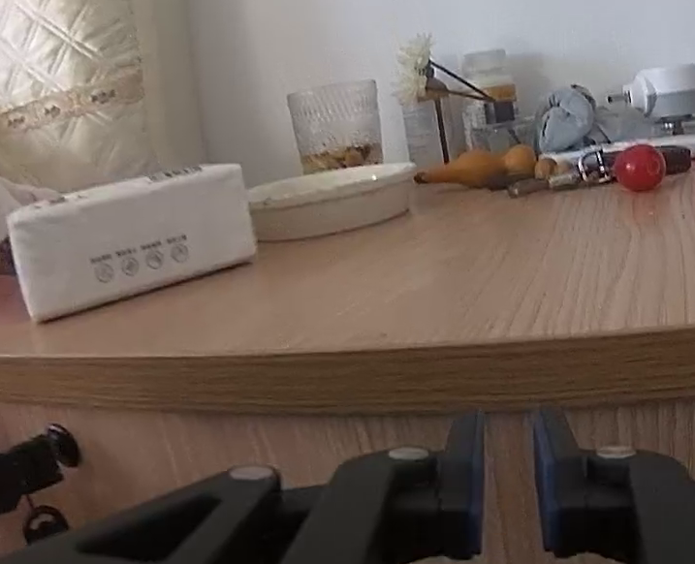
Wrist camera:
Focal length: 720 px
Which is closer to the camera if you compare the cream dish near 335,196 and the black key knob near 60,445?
The black key knob, it seems.
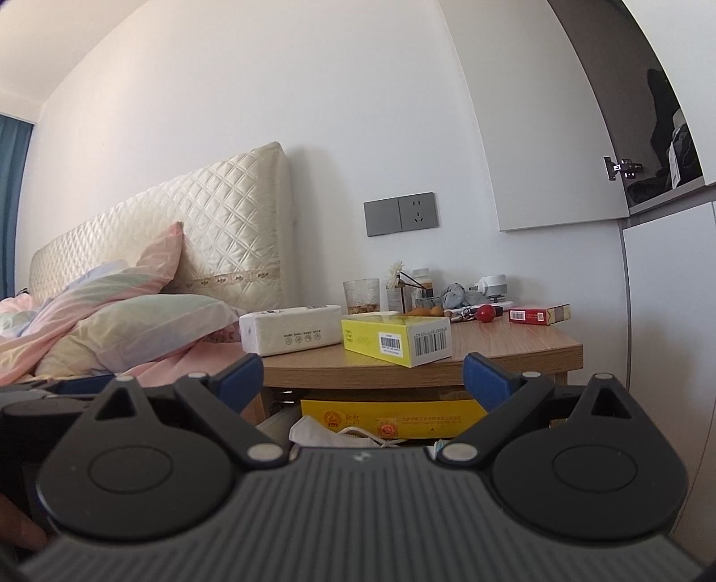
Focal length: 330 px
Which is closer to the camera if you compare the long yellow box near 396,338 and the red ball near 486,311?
The long yellow box, it seems.
